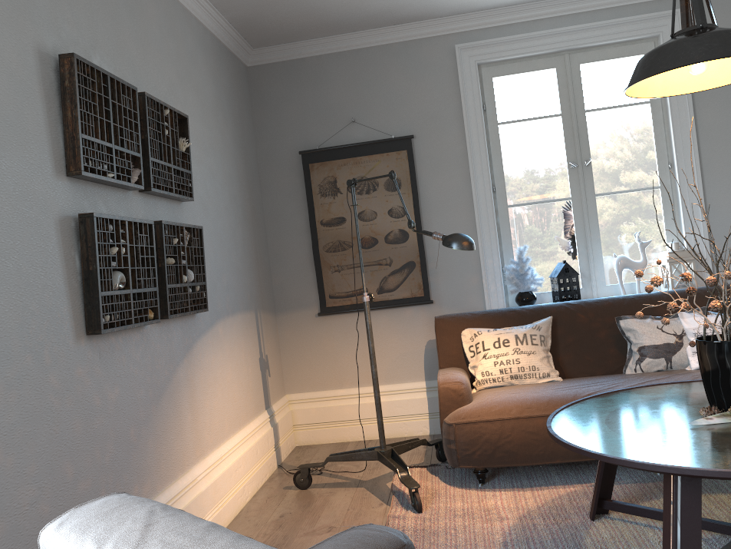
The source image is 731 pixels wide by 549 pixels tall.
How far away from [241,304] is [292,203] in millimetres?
1002

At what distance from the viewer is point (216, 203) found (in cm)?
378

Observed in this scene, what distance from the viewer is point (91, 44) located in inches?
101

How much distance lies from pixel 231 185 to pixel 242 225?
0.27m

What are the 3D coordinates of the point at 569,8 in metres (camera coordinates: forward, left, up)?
(4.42, -1.33, 1.72)

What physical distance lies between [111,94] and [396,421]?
288 cm

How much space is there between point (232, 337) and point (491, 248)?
71.8 inches

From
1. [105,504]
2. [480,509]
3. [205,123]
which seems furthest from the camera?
[205,123]

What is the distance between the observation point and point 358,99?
463 centimetres

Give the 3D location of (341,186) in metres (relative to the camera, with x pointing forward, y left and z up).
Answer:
(4.61, 0.16, 0.60)

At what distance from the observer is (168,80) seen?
10.8 feet

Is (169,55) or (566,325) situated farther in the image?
(566,325)

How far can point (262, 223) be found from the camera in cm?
466

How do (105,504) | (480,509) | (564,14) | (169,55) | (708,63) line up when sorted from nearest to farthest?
(105,504), (708,63), (480,509), (169,55), (564,14)

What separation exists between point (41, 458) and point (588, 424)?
1.83m

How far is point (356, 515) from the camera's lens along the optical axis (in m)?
3.21

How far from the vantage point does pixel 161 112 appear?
299cm

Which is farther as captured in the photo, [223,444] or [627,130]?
[627,130]

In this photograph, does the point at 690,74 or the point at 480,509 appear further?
the point at 480,509

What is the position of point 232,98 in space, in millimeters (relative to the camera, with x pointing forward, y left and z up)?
(4310, 843, 1115)

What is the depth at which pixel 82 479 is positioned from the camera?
7.17 ft

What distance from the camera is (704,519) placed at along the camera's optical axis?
250 cm

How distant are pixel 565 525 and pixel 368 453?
3.71 ft
